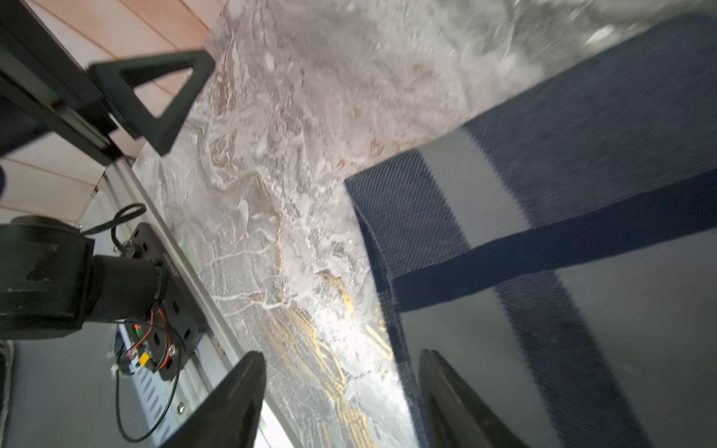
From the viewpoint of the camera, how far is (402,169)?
18.0cm

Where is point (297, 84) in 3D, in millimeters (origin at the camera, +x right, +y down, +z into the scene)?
(-55, -146, 287)

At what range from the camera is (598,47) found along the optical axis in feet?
0.53

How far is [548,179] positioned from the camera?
14.2 cm

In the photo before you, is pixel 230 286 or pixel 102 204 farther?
pixel 102 204

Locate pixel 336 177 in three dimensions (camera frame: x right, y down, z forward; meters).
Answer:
(-0.008, -0.038, 0.231)

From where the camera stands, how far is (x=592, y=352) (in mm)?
119

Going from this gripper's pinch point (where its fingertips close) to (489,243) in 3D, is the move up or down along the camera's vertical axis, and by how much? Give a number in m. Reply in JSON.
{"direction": "up", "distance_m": 0.038}

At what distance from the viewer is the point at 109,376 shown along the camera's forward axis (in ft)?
1.03

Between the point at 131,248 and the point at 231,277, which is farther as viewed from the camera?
the point at 131,248

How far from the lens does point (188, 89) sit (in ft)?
0.58

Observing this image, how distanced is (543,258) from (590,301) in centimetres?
2.6

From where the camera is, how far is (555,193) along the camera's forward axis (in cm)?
13.9

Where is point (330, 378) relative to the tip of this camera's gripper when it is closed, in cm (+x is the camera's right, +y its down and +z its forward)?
(-1.2, 6.0, 9.4)

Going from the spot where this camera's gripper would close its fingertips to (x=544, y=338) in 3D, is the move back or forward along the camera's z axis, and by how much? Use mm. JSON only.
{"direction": "forward", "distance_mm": 33}

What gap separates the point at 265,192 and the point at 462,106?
0.20 m

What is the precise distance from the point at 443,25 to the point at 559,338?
0.23 m

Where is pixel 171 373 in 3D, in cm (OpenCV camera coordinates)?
(-17.6, 14.4, 25.4)

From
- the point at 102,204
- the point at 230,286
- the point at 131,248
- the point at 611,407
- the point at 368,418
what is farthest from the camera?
the point at 102,204

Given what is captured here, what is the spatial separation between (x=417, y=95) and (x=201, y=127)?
0.30 meters

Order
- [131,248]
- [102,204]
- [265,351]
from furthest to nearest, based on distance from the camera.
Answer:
[102,204]
[131,248]
[265,351]

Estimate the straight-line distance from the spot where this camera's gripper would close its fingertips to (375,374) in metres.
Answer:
0.10

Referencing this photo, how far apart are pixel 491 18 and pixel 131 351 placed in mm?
476

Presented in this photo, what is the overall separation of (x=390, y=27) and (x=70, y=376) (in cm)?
59.2

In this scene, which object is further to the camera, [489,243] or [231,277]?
[231,277]

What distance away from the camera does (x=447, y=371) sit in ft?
0.26

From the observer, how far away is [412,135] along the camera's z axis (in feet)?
0.68
